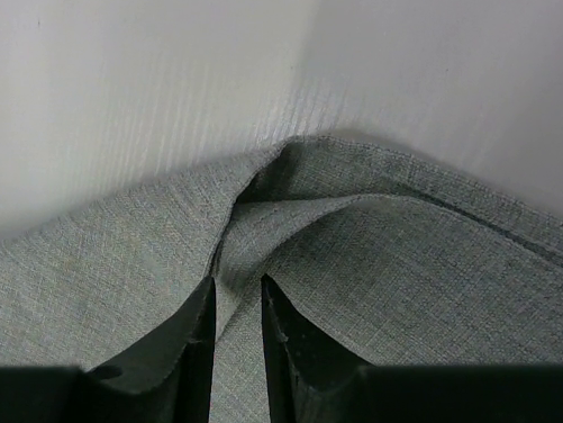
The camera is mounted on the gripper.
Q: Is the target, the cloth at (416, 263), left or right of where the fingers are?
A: It's right for the cloth at (416, 263).
